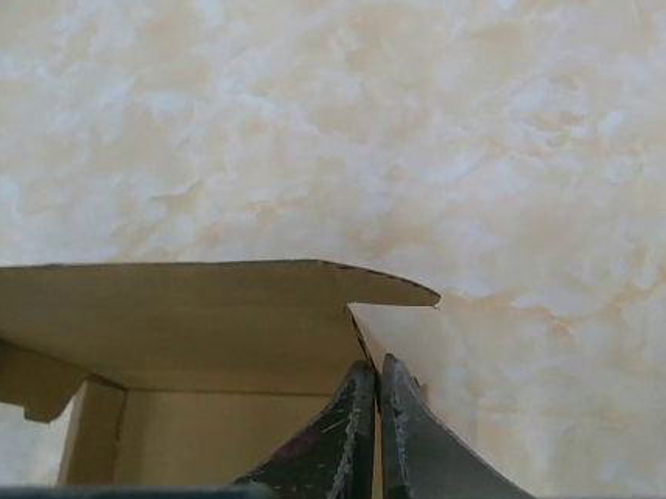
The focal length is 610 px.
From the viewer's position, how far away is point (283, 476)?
0.259ft

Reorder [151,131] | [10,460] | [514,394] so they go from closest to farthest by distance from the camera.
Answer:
[514,394], [10,460], [151,131]

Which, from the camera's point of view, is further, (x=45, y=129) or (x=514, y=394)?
(x=45, y=129)

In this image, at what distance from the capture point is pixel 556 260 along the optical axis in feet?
0.76

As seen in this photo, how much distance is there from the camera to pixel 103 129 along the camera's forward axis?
31.8 centimetres

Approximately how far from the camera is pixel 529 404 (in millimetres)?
213

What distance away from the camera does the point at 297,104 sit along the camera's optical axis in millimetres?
292

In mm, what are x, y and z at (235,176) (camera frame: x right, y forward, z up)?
(-43, 286, 33)

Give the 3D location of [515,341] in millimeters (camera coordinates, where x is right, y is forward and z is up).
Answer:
(69, 223, -35)

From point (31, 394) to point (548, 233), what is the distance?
194 millimetres

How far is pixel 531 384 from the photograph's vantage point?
21.6 cm

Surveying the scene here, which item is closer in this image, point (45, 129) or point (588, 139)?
point (588, 139)

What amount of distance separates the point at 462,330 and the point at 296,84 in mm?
144

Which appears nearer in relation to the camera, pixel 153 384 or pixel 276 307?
pixel 276 307

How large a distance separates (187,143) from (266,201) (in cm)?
5.4

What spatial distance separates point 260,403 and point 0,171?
0.624ft

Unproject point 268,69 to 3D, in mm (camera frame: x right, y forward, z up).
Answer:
(-30, 305, 87)

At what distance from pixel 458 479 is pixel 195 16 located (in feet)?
1.01

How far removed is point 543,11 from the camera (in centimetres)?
27.5

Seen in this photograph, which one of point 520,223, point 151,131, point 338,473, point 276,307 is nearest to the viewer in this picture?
point 338,473

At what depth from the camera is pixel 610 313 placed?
0.713 feet

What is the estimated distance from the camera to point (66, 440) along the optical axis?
23.5cm

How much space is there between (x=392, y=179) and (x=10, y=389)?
0.16m
